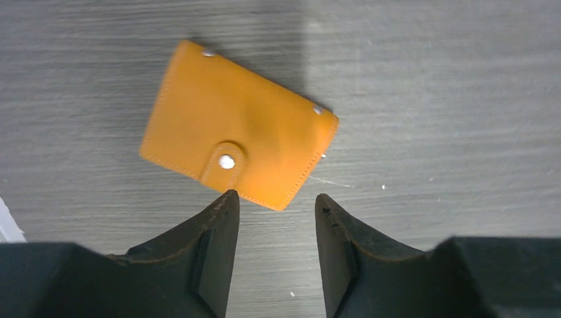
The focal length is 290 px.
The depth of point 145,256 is 6.4 cm.
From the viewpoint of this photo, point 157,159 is 18.6 cm away.
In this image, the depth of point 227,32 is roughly 16.9 cm.
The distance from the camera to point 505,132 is 20.4 cm.
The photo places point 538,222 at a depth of 24.5 cm.
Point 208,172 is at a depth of 18.8 cm.
